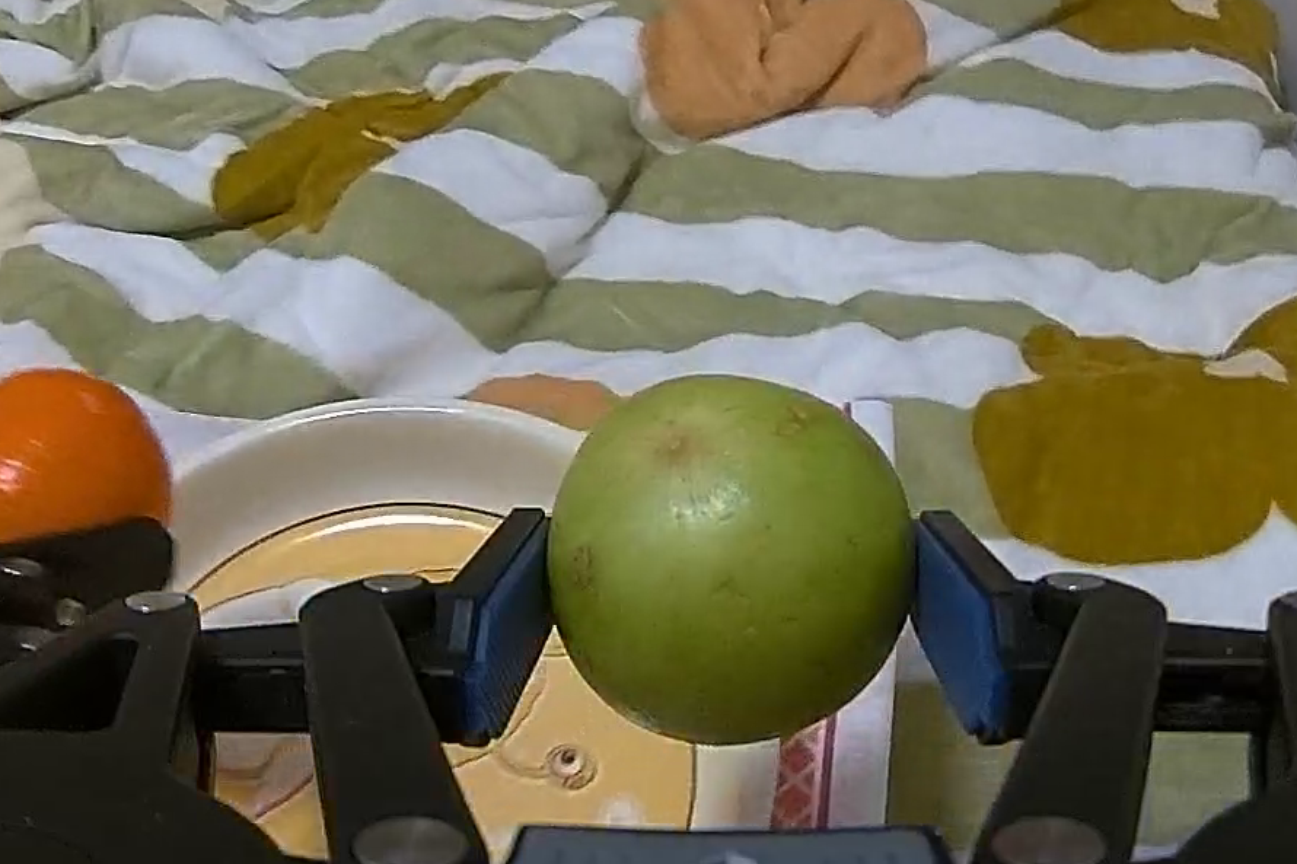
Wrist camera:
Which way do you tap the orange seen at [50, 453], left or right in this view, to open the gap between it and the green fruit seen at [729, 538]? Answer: left
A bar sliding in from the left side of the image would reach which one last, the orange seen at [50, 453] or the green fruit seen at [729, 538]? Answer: the green fruit
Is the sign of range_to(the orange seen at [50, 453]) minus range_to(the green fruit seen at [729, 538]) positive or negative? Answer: positive
